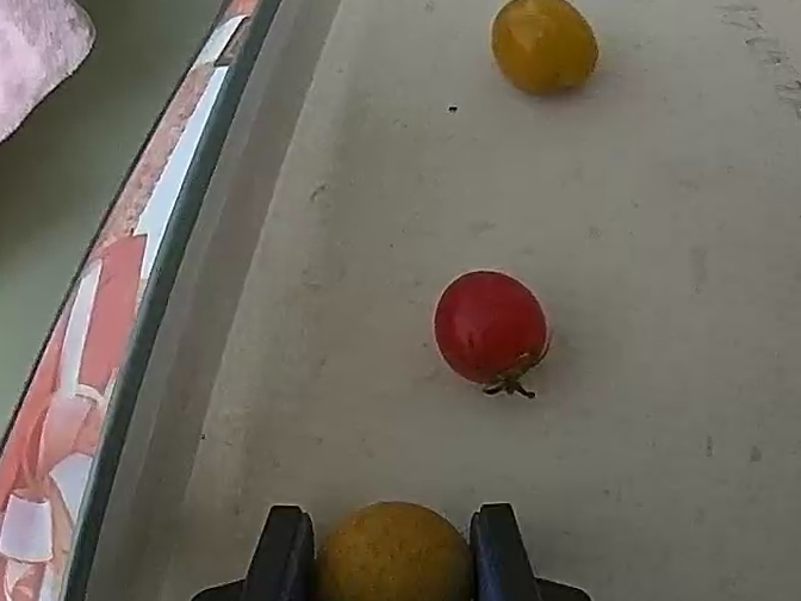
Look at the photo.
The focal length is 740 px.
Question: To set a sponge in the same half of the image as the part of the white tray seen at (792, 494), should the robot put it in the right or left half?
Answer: right

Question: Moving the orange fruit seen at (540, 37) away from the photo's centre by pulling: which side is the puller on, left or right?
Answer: right

